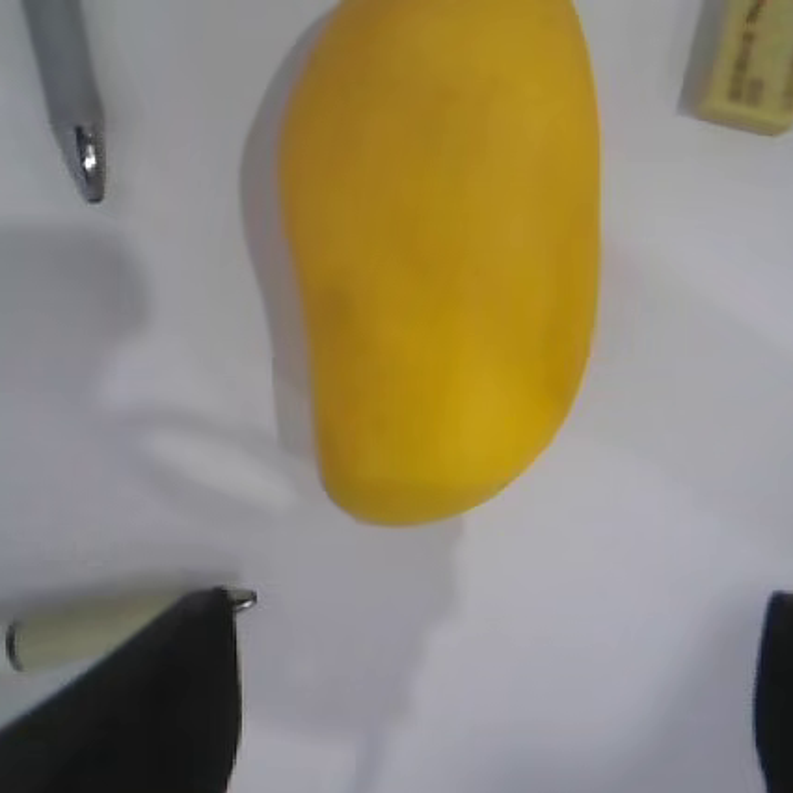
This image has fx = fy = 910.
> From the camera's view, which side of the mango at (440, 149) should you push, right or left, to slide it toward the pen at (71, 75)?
right
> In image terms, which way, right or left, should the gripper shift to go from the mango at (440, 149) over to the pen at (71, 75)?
left
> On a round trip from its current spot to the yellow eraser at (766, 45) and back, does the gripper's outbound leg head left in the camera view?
no
